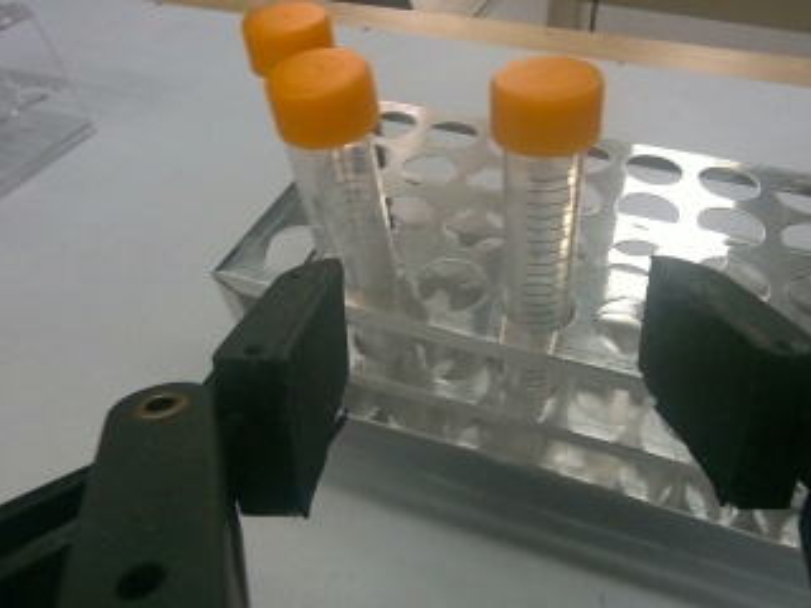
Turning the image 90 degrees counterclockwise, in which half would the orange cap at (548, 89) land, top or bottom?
Top
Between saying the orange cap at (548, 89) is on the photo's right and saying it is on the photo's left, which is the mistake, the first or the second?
The second
